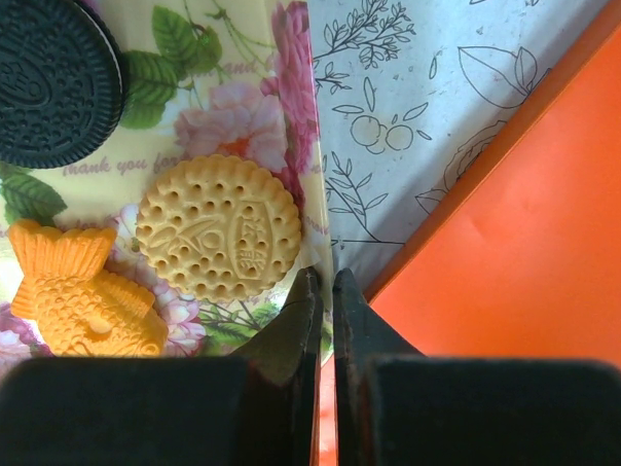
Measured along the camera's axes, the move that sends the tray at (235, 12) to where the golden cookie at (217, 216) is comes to 0.3 inches left, 2.0 inches down and 0.6 inches forward.
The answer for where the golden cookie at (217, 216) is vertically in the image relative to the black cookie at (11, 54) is down.
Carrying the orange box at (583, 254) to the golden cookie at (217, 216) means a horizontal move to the left in the frame.
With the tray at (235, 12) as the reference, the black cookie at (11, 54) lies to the left in the picture.
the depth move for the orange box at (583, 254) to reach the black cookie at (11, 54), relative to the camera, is closer
